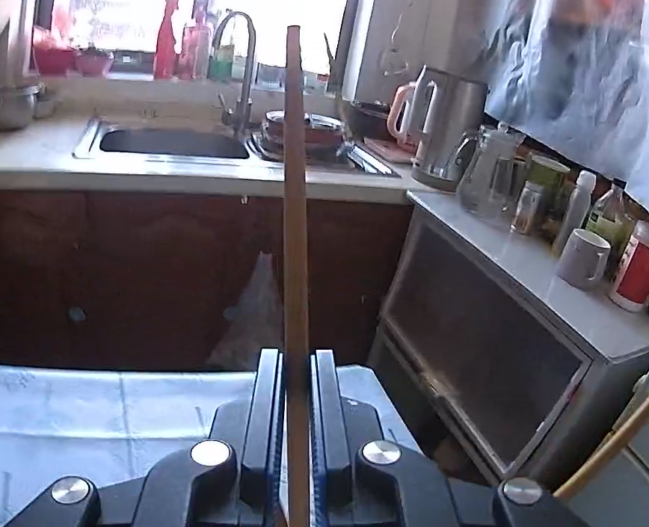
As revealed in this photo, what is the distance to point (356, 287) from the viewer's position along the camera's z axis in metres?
1.169

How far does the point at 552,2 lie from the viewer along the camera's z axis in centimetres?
96.9

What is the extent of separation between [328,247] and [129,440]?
0.704m

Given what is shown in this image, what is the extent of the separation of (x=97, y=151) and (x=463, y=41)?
1123mm

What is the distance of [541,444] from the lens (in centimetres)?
69.8

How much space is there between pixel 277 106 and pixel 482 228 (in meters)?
0.767

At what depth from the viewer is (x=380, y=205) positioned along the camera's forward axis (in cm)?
107.5

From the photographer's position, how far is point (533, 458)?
71.0 centimetres

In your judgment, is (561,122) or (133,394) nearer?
(133,394)

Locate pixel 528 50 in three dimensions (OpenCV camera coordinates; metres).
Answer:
(0.563, -0.568, 1.069)

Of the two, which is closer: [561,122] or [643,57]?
[643,57]

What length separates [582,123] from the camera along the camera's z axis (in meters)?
0.958

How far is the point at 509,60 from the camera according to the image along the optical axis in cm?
113.9

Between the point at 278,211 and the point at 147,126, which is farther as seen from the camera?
the point at 147,126

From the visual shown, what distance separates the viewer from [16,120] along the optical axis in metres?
0.934

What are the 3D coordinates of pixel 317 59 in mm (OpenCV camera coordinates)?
(-19, -699, 1475)

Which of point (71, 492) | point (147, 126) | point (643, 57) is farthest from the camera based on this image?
point (147, 126)

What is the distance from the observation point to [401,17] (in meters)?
1.348

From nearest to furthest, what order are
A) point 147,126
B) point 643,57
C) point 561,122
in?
point 643,57 → point 561,122 → point 147,126

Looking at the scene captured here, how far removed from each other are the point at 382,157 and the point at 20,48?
1.121 metres

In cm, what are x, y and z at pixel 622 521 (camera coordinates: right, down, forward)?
(46.8, 40.7, 52.2)

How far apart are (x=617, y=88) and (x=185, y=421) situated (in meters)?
1.091

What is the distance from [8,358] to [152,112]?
0.824 metres
